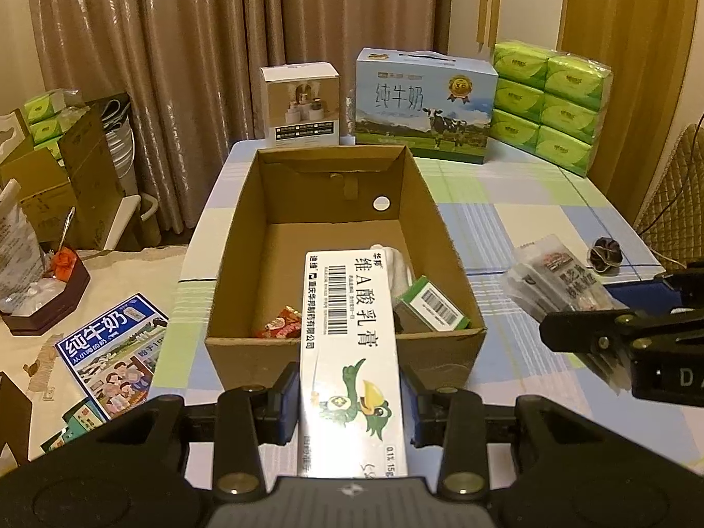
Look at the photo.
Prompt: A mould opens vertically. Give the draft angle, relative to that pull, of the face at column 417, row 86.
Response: 2°

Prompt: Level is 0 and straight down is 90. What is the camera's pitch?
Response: 42°

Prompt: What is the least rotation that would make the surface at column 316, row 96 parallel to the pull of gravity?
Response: 1°

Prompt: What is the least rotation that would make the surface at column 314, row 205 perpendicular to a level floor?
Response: 1°

